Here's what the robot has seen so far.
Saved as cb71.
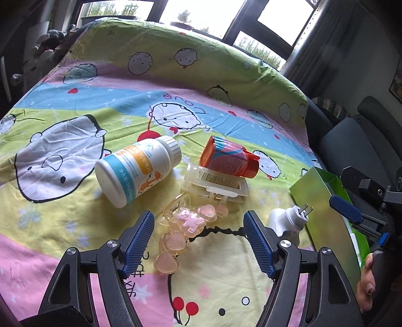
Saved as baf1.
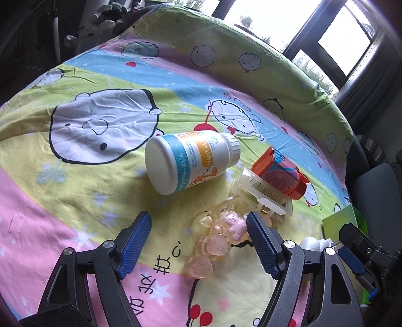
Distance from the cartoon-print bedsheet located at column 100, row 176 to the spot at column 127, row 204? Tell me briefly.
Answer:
Straight line: 3.9 centimetres.
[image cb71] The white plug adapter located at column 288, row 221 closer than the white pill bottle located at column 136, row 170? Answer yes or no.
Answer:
no
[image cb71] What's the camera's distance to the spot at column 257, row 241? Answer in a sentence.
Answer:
I'd estimate 8.6 centimetres.
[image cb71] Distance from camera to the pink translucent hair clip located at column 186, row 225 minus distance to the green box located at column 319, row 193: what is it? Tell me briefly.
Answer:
-8.4 centimetres.
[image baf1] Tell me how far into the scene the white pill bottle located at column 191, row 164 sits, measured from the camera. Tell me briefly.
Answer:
About 12.2 centimetres.
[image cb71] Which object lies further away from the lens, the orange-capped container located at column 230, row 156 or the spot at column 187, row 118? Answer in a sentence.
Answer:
That would be the spot at column 187, row 118.
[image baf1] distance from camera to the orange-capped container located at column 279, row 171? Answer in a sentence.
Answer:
It's roughly 17.2 centimetres from the lens.
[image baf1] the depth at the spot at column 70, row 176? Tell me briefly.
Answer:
Looks like 11.2 centimetres.
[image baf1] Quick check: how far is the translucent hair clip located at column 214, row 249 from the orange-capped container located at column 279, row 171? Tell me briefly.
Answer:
Roughly 12.4 centimetres.
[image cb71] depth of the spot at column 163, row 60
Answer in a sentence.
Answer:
The depth is 37.4 centimetres.
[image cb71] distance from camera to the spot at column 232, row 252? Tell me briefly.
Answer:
Somewhere near 15.9 centimetres.
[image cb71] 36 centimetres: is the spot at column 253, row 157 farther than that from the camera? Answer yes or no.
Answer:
no
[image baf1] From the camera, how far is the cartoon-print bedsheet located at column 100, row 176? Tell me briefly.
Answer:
12.7 centimetres.
